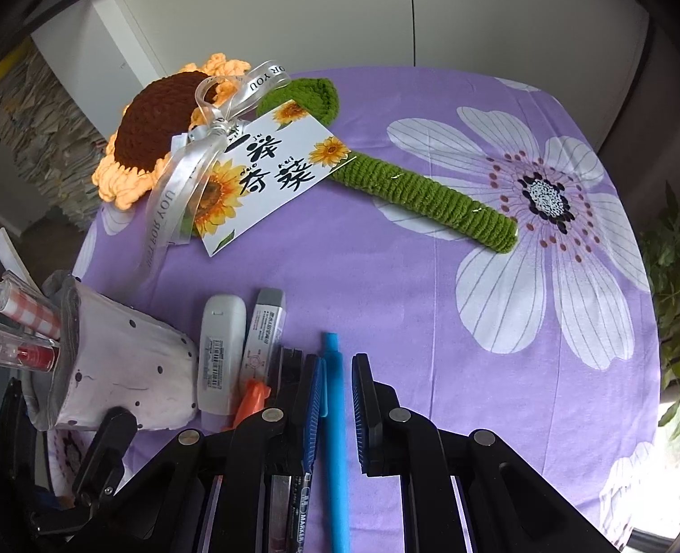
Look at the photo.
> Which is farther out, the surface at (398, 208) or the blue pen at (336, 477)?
The surface at (398, 208).
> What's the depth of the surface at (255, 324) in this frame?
144 millimeters.
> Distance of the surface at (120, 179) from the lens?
186 millimeters.
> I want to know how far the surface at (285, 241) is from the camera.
174 millimeters.
